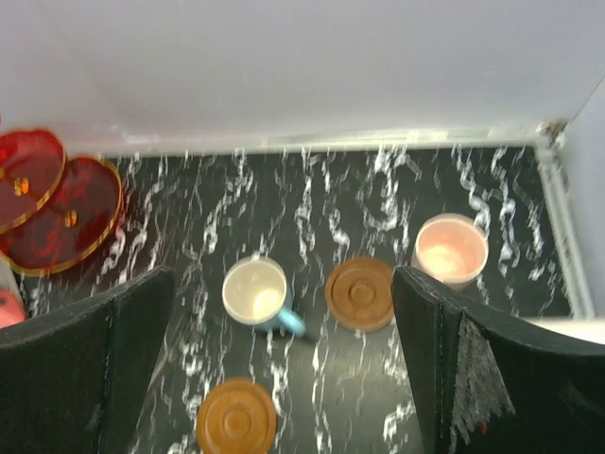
- Left or right: which way does the blue cup near (x=257, y=292) travel to reach the brown saucer near (x=357, y=288) in this shot?
= right
- Does a forward move of 10 in leave the gripper's fingertips short of the brown saucer near (x=357, y=288)? Yes or no?
= No.
